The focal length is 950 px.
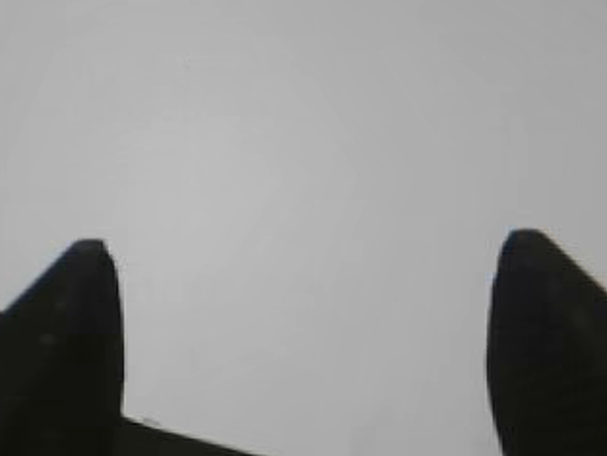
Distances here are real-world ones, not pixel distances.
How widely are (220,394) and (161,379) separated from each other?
0.069 ft

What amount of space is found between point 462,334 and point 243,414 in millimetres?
80

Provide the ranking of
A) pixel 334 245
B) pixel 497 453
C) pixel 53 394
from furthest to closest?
pixel 334 245
pixel 497 453
pixel 53 394

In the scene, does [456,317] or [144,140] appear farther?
[144,140]

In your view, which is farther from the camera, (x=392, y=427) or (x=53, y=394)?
(x=392, y=427)

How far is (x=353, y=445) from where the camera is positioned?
32.7cm

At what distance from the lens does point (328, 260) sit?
1.143ft

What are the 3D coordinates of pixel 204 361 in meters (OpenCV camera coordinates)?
(-0.034, 0.046, 0.339)

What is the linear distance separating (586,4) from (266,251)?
0.164 metres

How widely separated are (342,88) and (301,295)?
85 mm

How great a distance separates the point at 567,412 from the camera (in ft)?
0.312

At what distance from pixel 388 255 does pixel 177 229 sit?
79 millimetres

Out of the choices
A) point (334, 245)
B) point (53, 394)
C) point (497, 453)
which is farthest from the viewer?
point (334, 245)

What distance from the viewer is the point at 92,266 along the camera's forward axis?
4.32 inches

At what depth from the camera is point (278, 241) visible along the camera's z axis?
1.155 feet

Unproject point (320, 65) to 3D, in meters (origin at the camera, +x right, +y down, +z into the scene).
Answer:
(0.007, -0.065, 0.376)

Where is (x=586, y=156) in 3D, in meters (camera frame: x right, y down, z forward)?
(0.106, -0.027, 0.356)

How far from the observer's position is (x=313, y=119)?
368 mm

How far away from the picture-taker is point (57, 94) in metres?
0.379

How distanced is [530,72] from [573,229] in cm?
6.6

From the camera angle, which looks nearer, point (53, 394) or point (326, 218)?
point (53, 394)

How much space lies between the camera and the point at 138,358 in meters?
0.341

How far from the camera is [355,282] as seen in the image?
345 millimetres
